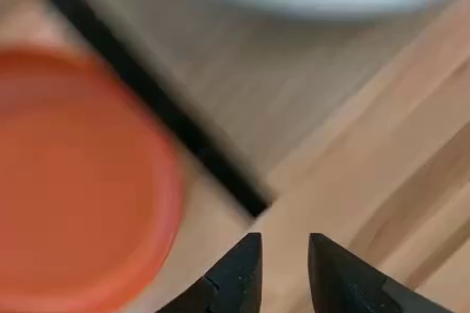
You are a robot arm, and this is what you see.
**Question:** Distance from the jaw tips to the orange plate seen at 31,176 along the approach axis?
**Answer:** 14.3 centimetres

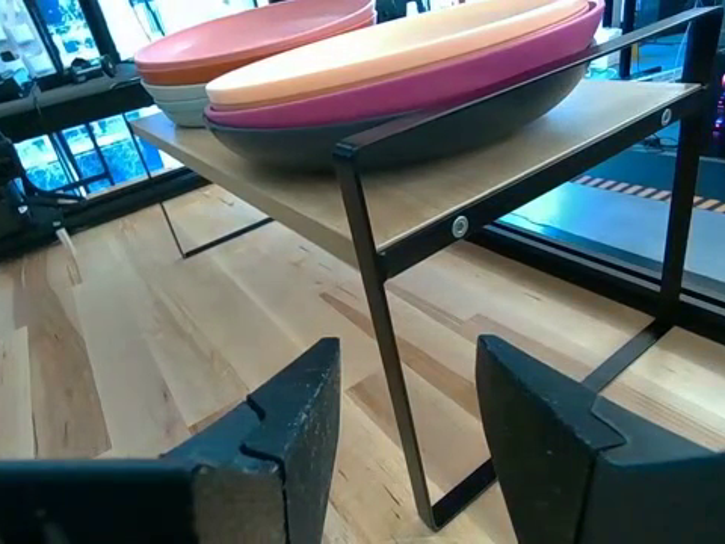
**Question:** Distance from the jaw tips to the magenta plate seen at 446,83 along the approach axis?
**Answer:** 9.1 centimetres

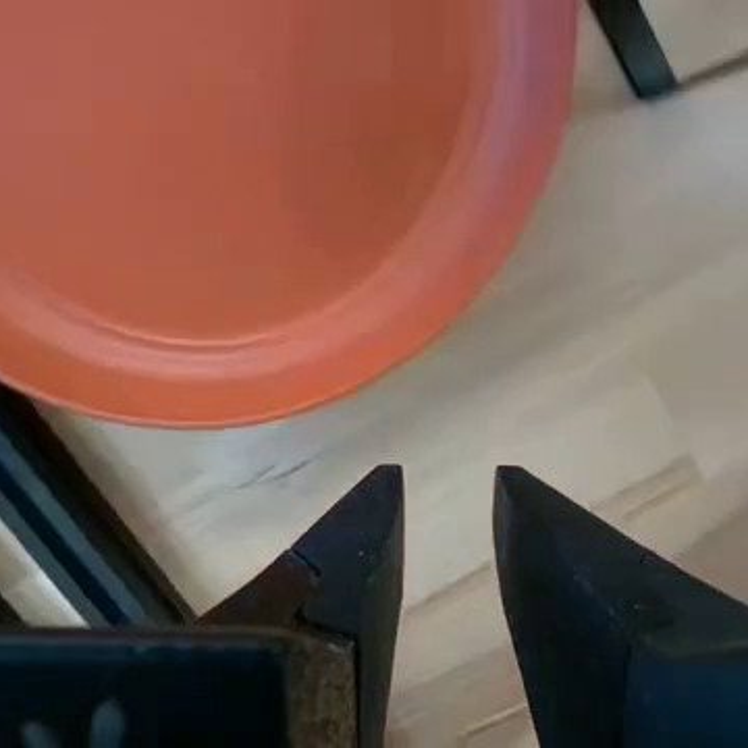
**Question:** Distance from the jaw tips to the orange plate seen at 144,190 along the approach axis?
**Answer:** 10.0 centimetres

